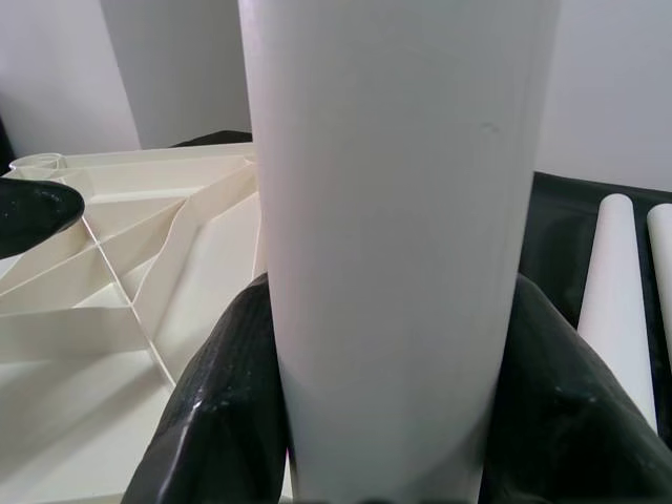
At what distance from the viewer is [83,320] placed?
22.0 cm

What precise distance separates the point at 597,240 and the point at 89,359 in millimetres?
327

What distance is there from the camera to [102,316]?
0.22m

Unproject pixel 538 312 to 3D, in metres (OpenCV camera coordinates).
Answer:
(0.031, 0.010, 0.066)

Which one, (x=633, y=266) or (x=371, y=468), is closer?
(x=371, y=468)

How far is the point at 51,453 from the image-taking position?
0.18 metres

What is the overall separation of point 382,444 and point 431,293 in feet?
0.08

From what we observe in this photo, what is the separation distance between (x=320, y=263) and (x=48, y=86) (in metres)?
0.99

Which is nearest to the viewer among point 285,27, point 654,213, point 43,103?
point 285,27

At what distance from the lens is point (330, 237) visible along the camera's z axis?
5.5 cm

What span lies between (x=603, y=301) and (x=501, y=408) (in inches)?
8.18

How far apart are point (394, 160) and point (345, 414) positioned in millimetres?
36

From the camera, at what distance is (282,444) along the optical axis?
2.63 inches

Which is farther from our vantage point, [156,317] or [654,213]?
[654,213]

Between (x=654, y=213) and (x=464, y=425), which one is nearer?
(x=464, y=425)

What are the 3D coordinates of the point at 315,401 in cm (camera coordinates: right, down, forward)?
(-0.3, 2.3, 6.2)

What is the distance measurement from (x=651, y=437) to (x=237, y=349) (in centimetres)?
5.6

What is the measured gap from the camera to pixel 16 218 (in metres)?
0.15

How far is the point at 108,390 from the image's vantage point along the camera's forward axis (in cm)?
20.4

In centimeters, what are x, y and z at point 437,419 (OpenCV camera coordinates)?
(1.4, 2.5, 6.0)

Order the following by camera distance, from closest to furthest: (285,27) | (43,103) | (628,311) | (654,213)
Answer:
1. (285,27)
2. (628,311)
3. (654,213)
4. (43,103)

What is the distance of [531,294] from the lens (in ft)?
0.23

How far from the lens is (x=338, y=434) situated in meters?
0.06
